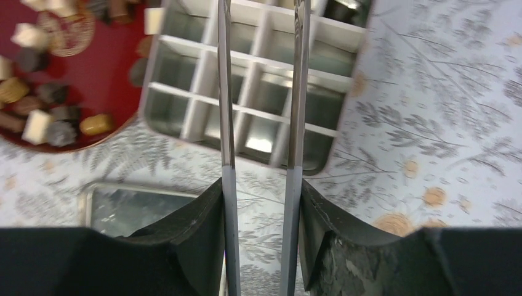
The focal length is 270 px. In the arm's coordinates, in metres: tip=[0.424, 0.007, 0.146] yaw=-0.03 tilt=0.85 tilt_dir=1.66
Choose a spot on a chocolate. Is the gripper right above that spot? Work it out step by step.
Chocolate: pixel (29, 103)
Spot straight below the gripper: (276, 168)
Gap right in the image ~ -0.293 m
Gap up in the image ~ 0.071 m
Image right, in the arm's axes = (cos(yaw), sin(yaw)) = (cos(-0.03), sin(-0.03)) = (1.000, -0.030)
Image up, in the arm's axes = (-sin(yaw), cos(yaw)) = (0.030, 1.000)
Move = gap right * image right + gap up * image up = -0.293 * (1.000, -0.030) + 0.071 * (0.030, 1.000) = (-0.291, 0.080) m
Target = tip + move = (0.424, 0.007) + (-0.291, 0.080) = (0.133, 0.087) m
Distance to move = sqrt((-0.291)**2 + 0.080**2) = 0.302 m
Lined up (within 0.02 m)? 0.302 >= 0.02, so no
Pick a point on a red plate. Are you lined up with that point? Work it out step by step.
Red plate: pixel (95, 57)
Spot straight below the gripper: (276, 168)
Gap right in the image ~ -0.218 m
Gap up in the image ~ 0.126 m
Image right, in the arm's axes = (cos(yaw), sin(yaw)) = (cos(-0.03), sin(-0.03)) = (1.000, -0.030)
Image up, in the arm's axes = (-sin(yaw), cos(yaw)) = (0.030, 1.000)
Move = gap right * image right + gap up * image up = -0.218 * (1.000, -0.030) + 0.126 * (0.030, 1.000) = (-0.214, 0.133) m
Target = tip + move = (0.424, 0.007) + (-0.214, 0.133) = (0.210, 0.140) m
Distance to move = sqrt((-0.214)**2 + 0.133**2) = 0.252 m
Lined up (within 0.02 m)? 0.252 >= 0.02, so no
